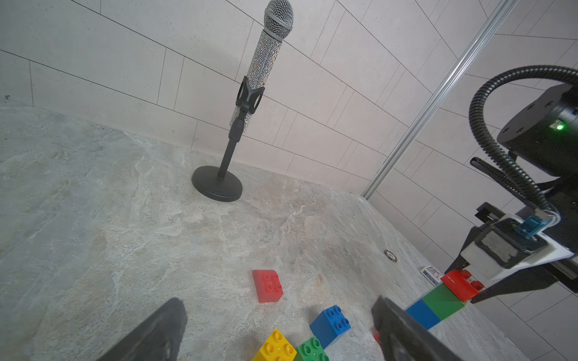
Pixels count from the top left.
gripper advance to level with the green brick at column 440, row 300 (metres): 0.140
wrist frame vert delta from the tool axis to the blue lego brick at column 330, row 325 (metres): 0.172 down
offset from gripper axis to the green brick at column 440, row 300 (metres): 0.243 right and 0.190 down
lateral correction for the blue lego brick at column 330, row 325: right
